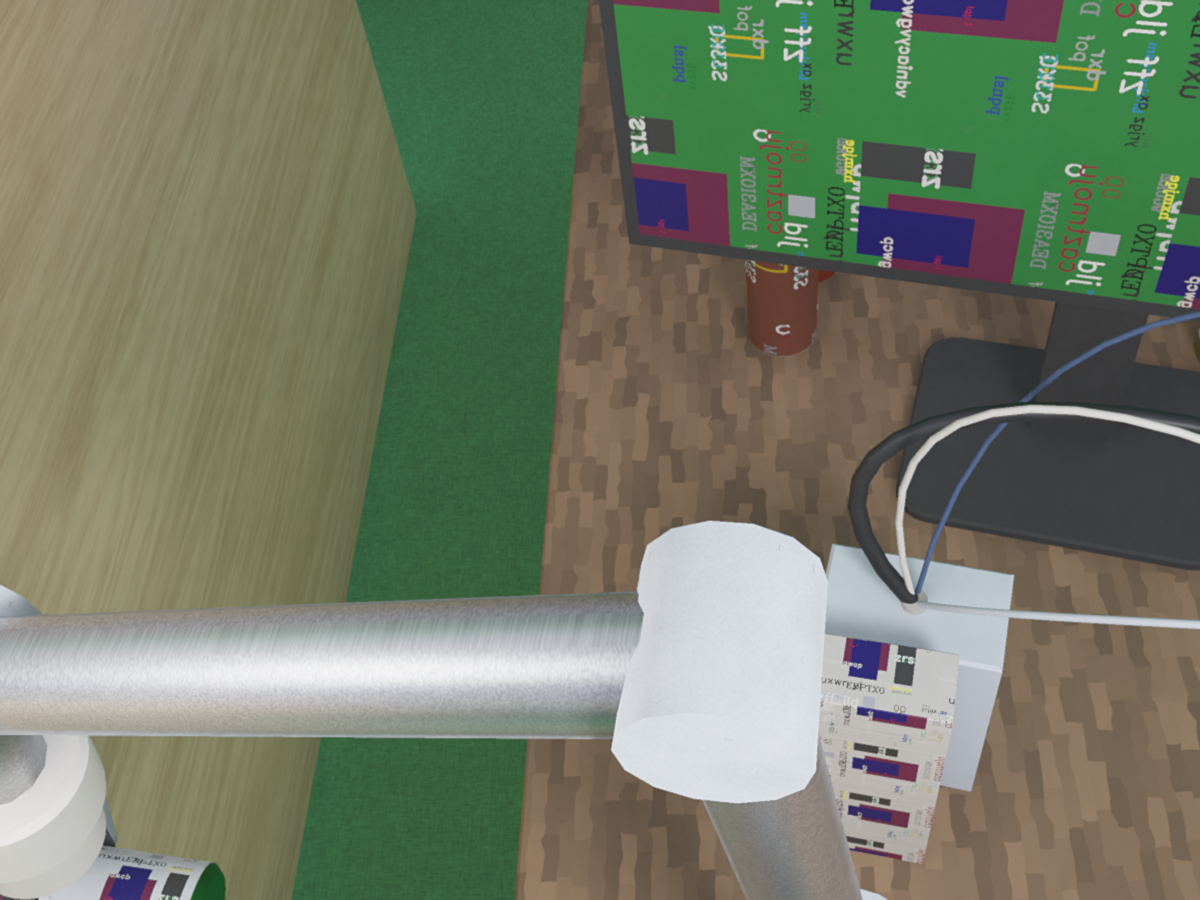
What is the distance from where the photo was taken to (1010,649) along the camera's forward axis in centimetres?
87.3

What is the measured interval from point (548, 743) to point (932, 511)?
0.31 m

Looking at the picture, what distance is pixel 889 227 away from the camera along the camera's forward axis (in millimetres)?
842

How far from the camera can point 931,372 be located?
100.6cm

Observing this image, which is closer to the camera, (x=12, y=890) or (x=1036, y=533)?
(x=12, y=890)

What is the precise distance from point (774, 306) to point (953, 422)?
15.27 inches

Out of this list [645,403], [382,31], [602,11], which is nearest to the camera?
[602,11]

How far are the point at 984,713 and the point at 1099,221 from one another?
0.964 ft

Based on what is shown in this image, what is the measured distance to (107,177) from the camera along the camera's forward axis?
1085 mm

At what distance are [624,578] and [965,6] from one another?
0.43 m

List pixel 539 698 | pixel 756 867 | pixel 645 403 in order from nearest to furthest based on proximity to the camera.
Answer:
pixel 539 698
pixel 756 867
pixel 645 403

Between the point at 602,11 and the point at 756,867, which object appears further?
the point at 602,11

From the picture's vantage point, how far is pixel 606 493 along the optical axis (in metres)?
0.98

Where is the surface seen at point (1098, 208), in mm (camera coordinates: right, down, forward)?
(288, -140, 784)

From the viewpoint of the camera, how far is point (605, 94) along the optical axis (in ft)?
4.15

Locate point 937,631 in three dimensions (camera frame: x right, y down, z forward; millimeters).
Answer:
(178, 96, 715)

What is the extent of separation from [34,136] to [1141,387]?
2.682ft

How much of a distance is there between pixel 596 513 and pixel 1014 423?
306 millimetres

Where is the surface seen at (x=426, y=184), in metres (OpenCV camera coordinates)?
(-0.274, -0.419, 2.139)

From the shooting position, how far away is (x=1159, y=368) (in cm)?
98.5

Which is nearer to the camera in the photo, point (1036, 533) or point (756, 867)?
point (756, 867)

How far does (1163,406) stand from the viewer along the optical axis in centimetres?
96.4

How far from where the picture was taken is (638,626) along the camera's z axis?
0.36m
